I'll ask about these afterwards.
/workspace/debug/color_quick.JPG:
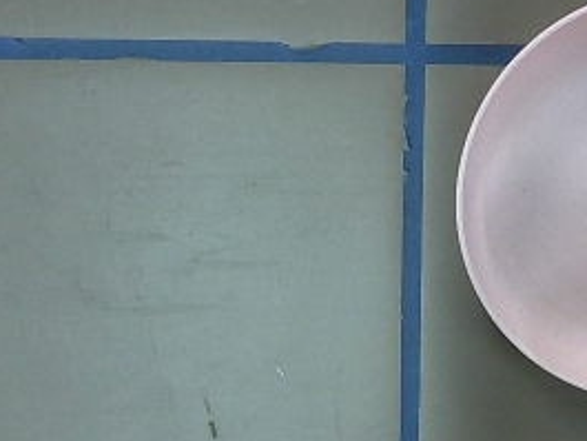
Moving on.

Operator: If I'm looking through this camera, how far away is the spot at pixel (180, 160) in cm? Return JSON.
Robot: {"answer_cm": 51.4}
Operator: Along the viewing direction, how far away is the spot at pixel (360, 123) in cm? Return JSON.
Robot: {"answer_cm": 50.0}
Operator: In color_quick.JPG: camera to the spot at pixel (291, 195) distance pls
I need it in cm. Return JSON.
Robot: {"answer_cm": 51.1}
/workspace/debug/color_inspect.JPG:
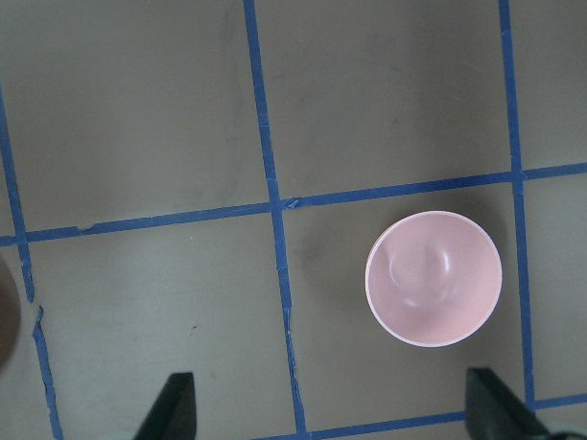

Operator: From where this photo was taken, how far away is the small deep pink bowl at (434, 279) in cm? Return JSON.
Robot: {"answer_cm": 43.8}
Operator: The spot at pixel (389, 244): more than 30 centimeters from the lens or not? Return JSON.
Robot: {"answer": true}
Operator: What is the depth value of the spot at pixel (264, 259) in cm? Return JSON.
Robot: {"answer_cm": 42.9}
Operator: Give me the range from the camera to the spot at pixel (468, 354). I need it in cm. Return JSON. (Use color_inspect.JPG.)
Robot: {"answer_cm": 44.8}
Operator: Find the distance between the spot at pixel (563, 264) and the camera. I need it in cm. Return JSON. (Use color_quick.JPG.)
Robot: {"answer_cm": 49.6}
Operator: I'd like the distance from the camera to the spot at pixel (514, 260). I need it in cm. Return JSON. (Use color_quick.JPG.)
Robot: {"answer_cm": 49.5}
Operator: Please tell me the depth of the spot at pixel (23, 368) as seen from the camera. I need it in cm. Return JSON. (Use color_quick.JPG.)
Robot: {"answer_cm": 54.5}
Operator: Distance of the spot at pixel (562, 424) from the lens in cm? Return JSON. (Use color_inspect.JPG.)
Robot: {"answer_cm": 45.8}
